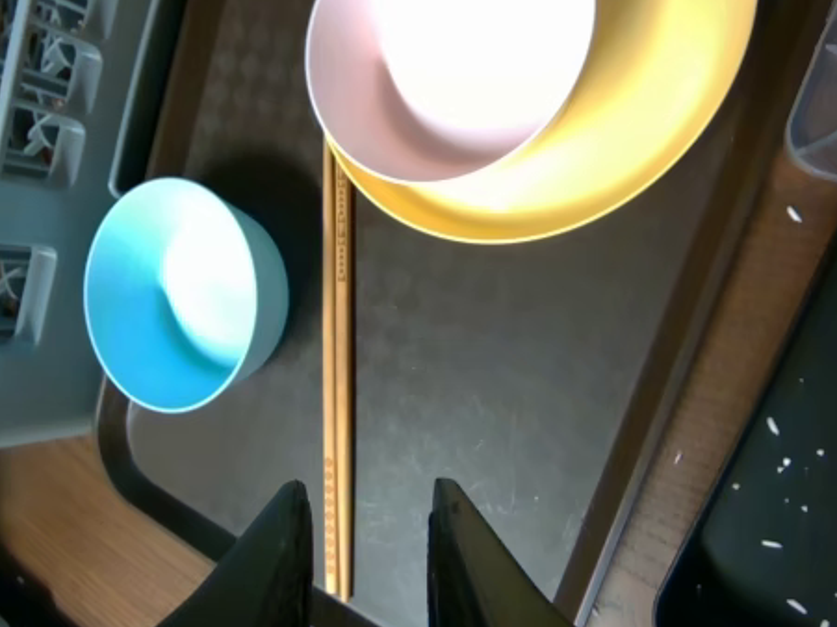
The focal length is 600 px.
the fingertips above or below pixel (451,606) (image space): above
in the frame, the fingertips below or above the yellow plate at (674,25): below
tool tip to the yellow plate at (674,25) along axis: 19.3 cm
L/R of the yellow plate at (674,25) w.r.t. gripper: right
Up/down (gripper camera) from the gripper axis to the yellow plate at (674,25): up
